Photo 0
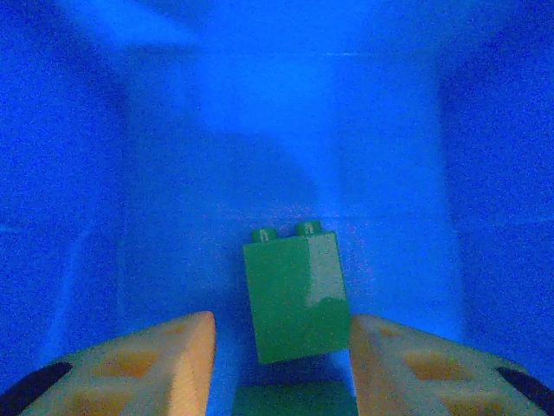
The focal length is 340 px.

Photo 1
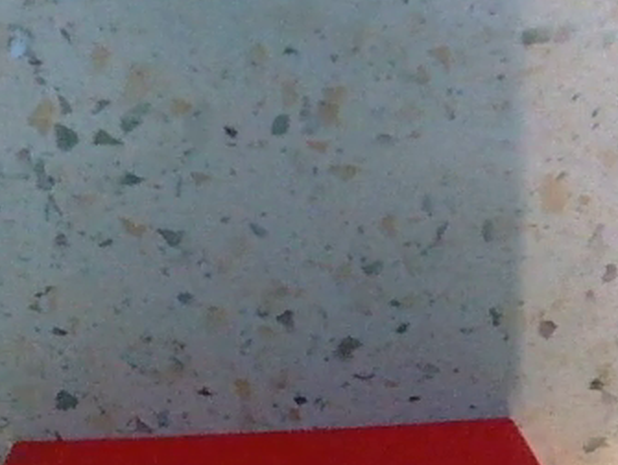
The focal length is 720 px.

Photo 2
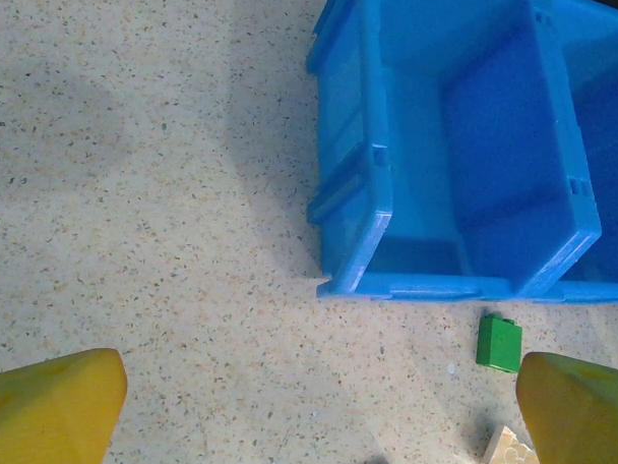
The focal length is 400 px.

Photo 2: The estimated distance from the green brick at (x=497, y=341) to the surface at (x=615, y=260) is 0.16 metres.
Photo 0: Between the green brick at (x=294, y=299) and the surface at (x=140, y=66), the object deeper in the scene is the surface at (x=140, y=66).
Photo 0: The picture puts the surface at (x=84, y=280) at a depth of 0.10 metres.
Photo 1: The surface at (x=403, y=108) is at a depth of 0.08 metres.
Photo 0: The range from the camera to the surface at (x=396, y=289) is 0.12 metres.
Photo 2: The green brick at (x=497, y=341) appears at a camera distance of 0.32 metres.
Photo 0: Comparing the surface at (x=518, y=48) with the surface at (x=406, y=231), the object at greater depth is the surface at (x=406, y=231).
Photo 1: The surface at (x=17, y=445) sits 0.09 metres from the camera.
